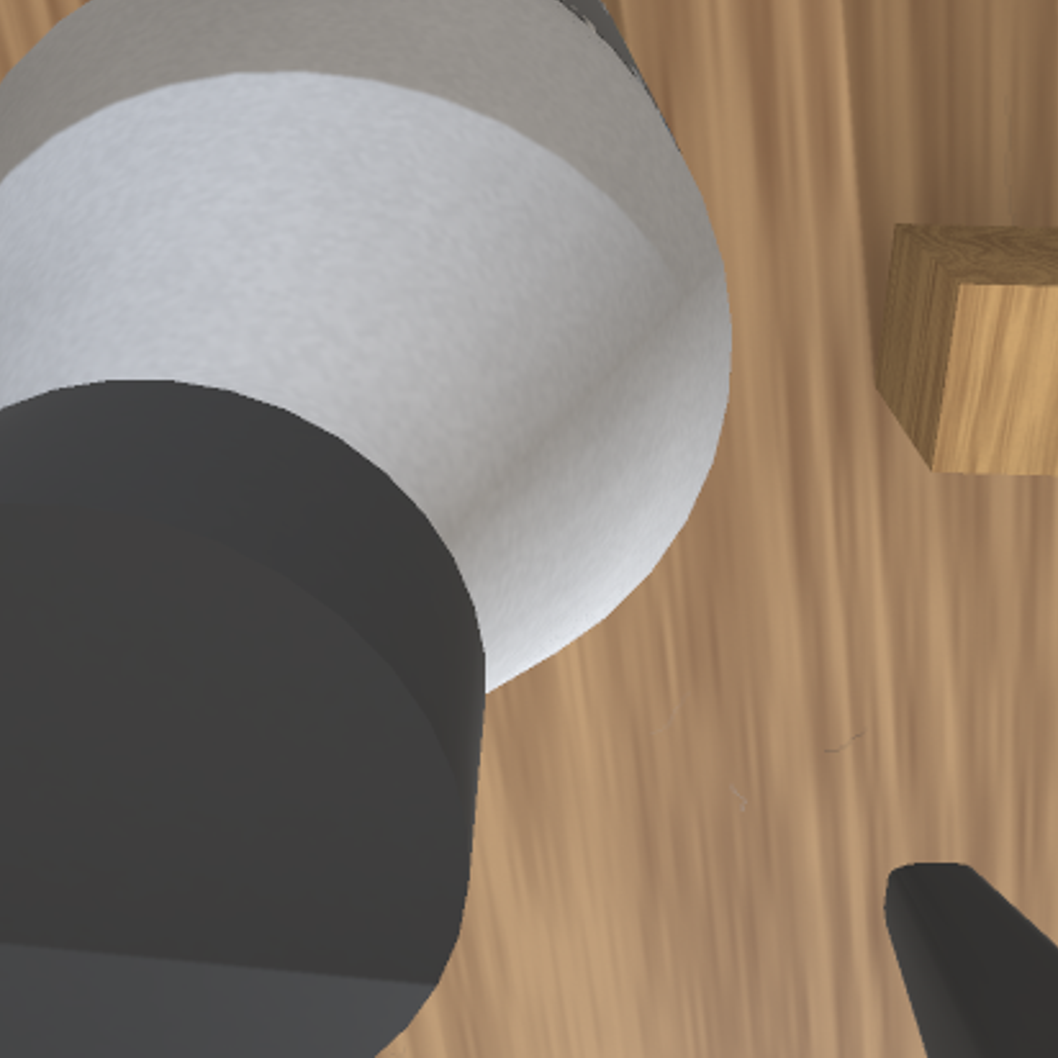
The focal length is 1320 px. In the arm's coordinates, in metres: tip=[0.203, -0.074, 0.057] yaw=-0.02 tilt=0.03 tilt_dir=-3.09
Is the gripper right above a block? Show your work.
Block: at (1013, 350)
Where the gripper would land: (535, 342)
Error right in the image ≈ 0.074 m
Error up in the image ≈ 0.013 m
Image right, in the arm's axes = (cos(yaw), sin(yaw)) = (cos(-0.02), sin(-0.02)) = (1.000, -0.020)
Image up, in the arm's axes = (-sin(yaw), cos(yaw)) = (0.020, 1.000)
Move = error right × image right + error up × image up = 0.074 × (1.000, -0.020) + 0.013 × (0.020, 1.000) = (0.074, 0.012) m
Goal = tip + move = (0.203, -0.074) + (0.074, 0.012) = (0.277, -0.062) m
Distance to move = √(0.074² + 0.012²) = 0.075 m
Lined up (within 0.02 m)? 0.075 ≥ 0.02, so no
